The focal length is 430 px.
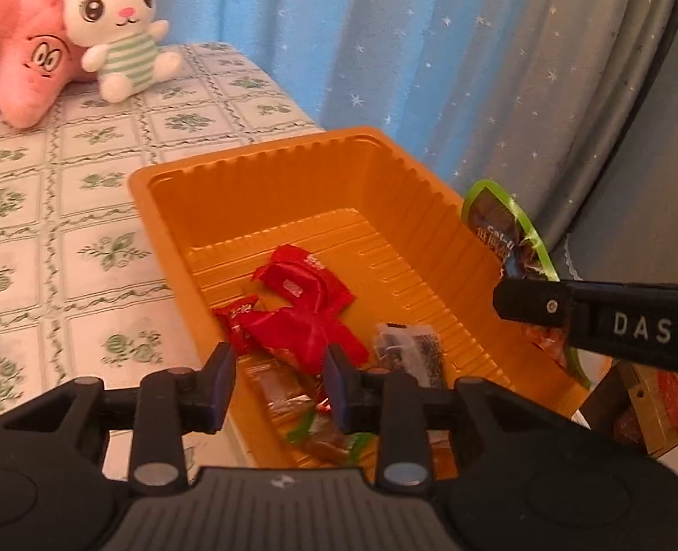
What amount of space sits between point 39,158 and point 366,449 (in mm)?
391

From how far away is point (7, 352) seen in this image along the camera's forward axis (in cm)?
20.9

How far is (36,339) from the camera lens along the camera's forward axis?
0.730 ft

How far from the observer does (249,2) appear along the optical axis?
632 millimetres

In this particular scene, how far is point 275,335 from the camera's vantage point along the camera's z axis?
0.23 m

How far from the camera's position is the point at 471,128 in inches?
39.36

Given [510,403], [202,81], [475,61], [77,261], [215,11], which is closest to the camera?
[510,403]

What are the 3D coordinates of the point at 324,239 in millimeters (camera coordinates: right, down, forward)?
(-11, -29, 344)

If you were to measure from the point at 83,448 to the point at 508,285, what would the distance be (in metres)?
0.17

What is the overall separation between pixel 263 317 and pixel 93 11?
39.5 cm

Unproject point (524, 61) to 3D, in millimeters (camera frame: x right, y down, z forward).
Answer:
(454, -488, 846)

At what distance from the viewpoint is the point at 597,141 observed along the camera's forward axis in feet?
3.10

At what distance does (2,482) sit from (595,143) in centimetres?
123.2

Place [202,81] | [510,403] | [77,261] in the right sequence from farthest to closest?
[202,81]
[77,261]
[510,403]

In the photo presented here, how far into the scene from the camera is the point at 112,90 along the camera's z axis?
39.7cm

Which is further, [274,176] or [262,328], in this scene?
[274,176]

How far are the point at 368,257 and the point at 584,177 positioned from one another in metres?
0.98

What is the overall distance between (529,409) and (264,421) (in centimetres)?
11.5

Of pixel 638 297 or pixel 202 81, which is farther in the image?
pixel 202 81

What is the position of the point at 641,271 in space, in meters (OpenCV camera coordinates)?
(0.802, 0.004, 0.911)

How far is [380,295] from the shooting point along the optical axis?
31.6 cm

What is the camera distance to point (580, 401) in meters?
0.20
